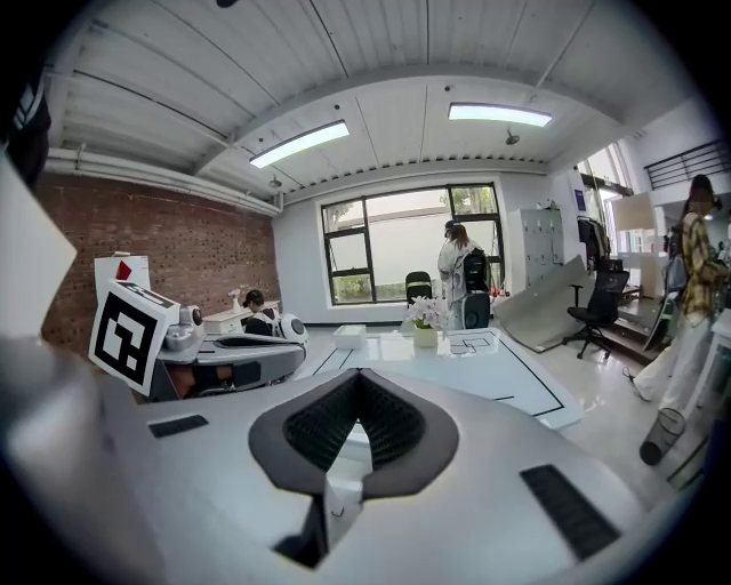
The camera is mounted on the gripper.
From the camera's viewpoint, the closer of the spot at pixel (x=496, y=247) and the spot at pixel (x=255, y=137) is the spot at pixel (x=255, y=137).
The spot at pixel (x=288, y=291) sits 11.8 feet from the camera.
Looking at the spot at pixel (x=306, y=288) and the spot at pixel (x=257, y=272), what sits nearer the lens is the spot at pixel (x=257, y=272).
Judging by eye, the spot at pixel (x=345, y=177) is 9.5 feet from the camera.
The spot at pixel (x=242, y=295) appears at a camera distance of 8.8 feet.
The spot at pixel (x=345, y=177) and the spot at pixel (x=255, y=137) are 5.9 feet apart.
